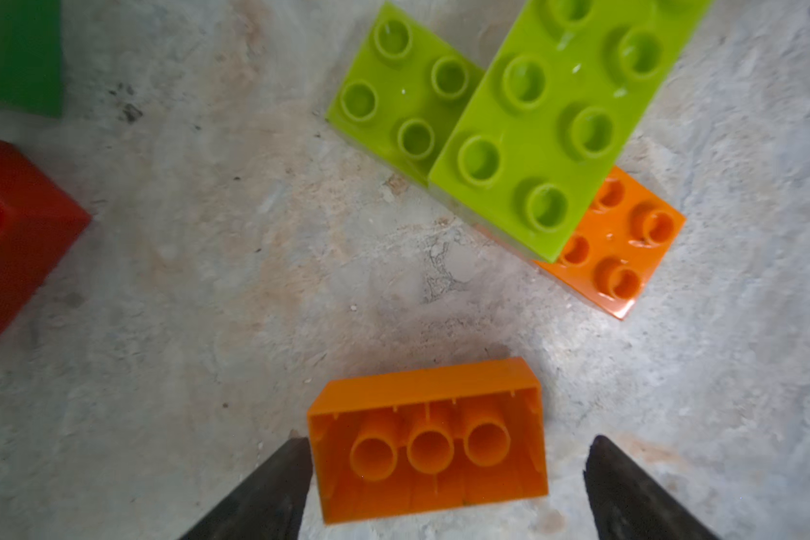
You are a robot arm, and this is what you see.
To center the block at (421,439) on the gripper's axis, what sideways and vertical motion is required?
=> Move 0.8 centimetres left and 0.6 centimetres up to align with the block at (421,439).
Should the end effector go left or right so it's aligned with the orange brick at (628,230)?
=> Easy: right.
Lateral offset, tool tip to the green brick at (408,86)?
=> That's 1.1 centimetres left.
Where does the orange brick at (628,230) lie vertically with respect to the gripper's line of approach, according to the wrist camera?
=> Approximately 5.2 centimetres up.
